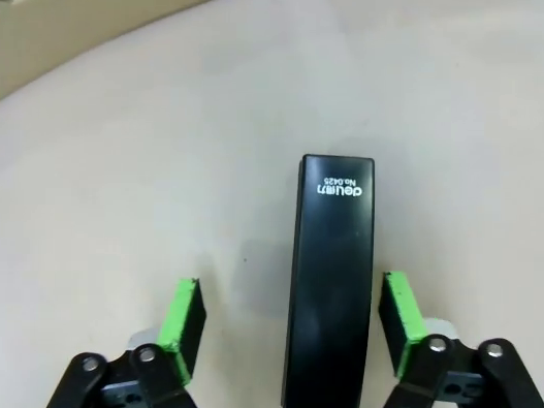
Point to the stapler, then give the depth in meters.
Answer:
[331, 271], 0.129 meters

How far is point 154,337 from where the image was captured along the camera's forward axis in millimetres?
110

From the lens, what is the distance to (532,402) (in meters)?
0.068

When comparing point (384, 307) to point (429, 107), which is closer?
point (384, 307)

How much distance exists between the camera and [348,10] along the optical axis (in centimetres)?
17.3

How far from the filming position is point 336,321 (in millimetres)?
125

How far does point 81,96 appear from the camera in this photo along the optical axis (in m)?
0.186

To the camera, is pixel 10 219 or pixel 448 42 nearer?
pixel 448 42

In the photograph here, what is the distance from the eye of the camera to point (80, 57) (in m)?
0.186

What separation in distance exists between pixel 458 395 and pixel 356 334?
0.044 m

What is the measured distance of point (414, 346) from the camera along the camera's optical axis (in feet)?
0.334

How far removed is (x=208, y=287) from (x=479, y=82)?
0.559ft

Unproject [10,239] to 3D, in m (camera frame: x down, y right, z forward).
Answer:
(0.022, -0.157, 0.189)

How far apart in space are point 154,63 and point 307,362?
0.521ft

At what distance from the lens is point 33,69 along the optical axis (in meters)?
0.177

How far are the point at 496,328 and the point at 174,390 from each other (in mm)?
158

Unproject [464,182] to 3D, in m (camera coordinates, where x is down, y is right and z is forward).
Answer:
(-0.010, 0.092, 0.166)

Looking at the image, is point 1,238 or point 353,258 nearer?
point 353,258
